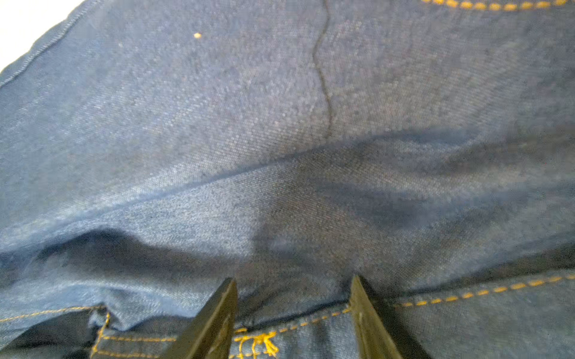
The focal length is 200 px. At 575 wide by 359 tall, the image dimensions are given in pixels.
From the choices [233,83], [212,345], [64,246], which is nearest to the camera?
[212,345]

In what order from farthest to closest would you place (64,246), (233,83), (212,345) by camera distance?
(64,246), (233,83), (212,345)

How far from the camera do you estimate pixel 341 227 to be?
0.095m

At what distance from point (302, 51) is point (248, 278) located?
10.8cm

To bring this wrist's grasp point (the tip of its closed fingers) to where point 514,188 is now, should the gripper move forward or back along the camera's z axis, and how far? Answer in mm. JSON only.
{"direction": "back", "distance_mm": 18}

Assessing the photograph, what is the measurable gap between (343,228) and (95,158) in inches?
5.95

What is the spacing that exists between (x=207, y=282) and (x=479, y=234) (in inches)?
5.05

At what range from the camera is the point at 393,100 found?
0.084 metres

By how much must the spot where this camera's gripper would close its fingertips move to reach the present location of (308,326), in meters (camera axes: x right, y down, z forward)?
(0.008, 0.019, 0.004)

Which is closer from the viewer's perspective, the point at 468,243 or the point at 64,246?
the point at 468,243

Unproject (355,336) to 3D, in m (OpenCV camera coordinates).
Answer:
(0.028, 0.069, 0.092)

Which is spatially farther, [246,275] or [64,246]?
[64,246]

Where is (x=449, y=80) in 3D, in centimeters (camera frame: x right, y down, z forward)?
(6.1, -3.5, 7.9)

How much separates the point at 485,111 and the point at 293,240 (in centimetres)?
9.4

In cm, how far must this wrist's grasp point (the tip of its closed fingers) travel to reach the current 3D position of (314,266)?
1.5

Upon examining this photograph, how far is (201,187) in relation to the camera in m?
0.107

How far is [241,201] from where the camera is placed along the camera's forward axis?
0.339 feet

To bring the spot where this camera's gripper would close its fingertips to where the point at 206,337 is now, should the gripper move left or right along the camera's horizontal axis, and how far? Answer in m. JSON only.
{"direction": "left", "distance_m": 0.029}

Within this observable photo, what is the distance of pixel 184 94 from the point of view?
107 mm

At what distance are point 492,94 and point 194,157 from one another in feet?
0.429

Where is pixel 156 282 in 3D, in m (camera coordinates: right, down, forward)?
(-0.075, 0.055, 0.110)

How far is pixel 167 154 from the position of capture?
4.28 inches

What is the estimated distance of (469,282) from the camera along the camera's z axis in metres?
0.084

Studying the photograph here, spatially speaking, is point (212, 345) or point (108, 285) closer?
point (212, 345)

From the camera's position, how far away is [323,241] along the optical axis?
0.317 ft

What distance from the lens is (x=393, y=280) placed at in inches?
3.54

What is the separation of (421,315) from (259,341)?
0.076 meters
